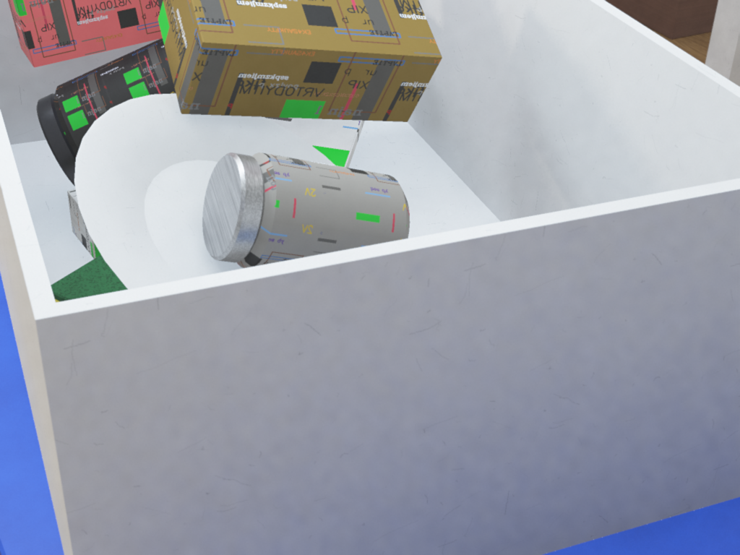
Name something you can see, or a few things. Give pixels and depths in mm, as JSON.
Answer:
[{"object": "box", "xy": [299, 57], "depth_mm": 734}]

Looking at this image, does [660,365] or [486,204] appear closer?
[660,365]

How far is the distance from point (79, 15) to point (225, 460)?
17.44 inches

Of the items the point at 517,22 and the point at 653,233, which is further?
the point at 517,22

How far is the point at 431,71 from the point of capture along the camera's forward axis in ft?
2.565

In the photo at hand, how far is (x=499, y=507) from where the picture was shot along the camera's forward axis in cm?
59.8

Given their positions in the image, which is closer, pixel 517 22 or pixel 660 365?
pixel 660 365

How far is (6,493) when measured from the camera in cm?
66.0

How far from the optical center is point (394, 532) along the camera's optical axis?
576 mm

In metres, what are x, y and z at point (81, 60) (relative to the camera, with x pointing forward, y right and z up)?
(0.999, -0.254, 0.191)

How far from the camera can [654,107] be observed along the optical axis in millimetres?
702

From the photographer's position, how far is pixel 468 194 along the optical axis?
0.968 meters

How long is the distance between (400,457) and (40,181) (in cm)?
53.6

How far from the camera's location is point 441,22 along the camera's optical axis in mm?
970

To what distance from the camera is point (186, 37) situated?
73.1 cm

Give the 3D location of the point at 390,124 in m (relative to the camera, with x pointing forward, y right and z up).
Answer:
(1.076, 0.020, 0.145)

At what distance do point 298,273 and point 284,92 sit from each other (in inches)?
12.49

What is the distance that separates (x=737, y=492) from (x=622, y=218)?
242 mm
